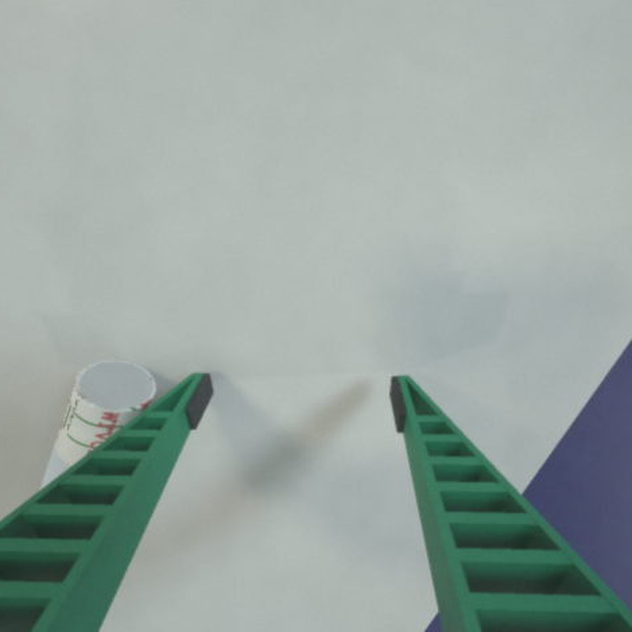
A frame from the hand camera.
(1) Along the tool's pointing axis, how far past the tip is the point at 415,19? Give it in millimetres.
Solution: Roughly 9 mm.
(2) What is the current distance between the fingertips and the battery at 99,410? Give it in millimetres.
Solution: 49 mm.
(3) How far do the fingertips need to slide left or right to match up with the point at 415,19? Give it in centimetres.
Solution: Maybe 2.5 cm to the right.
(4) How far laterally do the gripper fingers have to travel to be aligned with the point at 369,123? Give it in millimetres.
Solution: 17 mm to the right, approximately.
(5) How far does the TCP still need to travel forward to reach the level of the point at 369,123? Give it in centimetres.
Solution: I'd say 0.8 cm.
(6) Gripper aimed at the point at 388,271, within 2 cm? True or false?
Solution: false
